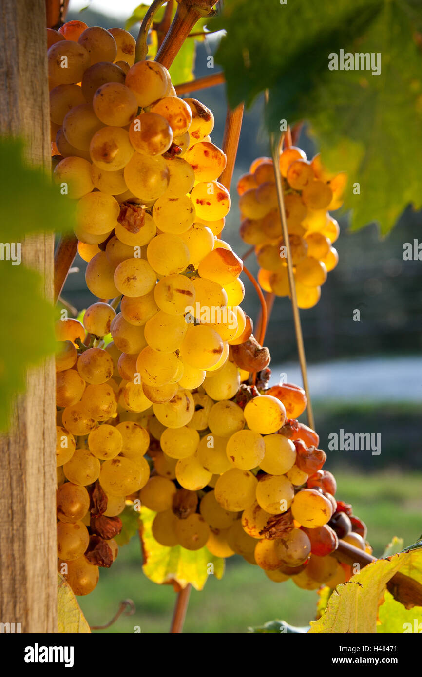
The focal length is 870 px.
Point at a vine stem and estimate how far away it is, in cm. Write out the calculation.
Position in the image: (290, 271)
Edges: (265, 92), (312, 428)
Apparent size = √((312 - 265)² + (428 - 92)²) = 339 px
Actual size ≈ 12.9 cm
Depth = focal length × actual size / apparent size = 870 × 12.9 / 339 = 33.1 cm
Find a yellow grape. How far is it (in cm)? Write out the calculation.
Position in the image: (123, 476)
Edges: (100, 479), (149, 473)
Apparent size = √((149 - 100)² + (479 - 473)²) = 49 px
Actual size ≈ 1.7 cm
Depth = focal length × actual size / apparent size = 870 × 1.7 / 49 = 30.2 cm
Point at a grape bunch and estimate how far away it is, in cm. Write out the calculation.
Position in the image: (170, 343)
Edges: (81, 22), (223, 554)
Apparent size = √((223 - 81)² + (554 - 22)²) = 551 px
Actual size ≈ 17.9 cm
Depth = focal length × actual size / apparent size = 870 × 17.9 / 551 = 28.3 cm
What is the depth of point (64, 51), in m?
0.260
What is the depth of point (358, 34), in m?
0.212
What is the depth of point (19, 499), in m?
0.222
